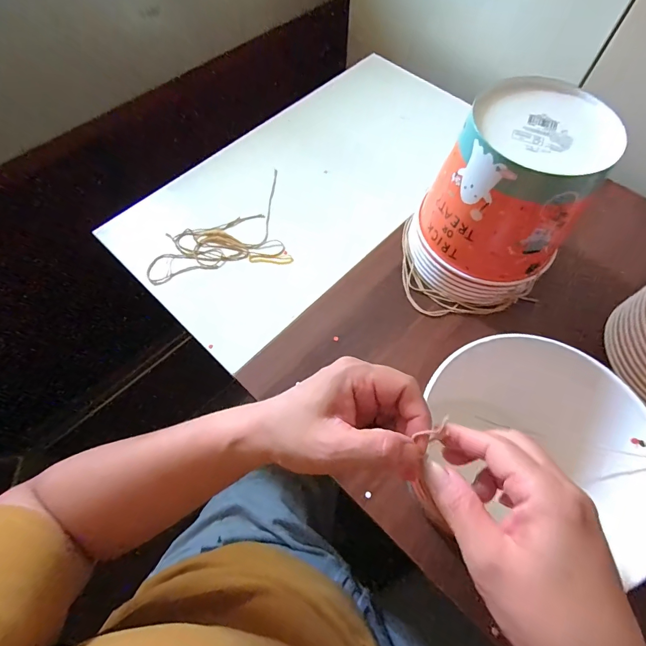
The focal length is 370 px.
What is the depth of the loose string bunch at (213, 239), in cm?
48.6
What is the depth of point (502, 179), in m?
0.326
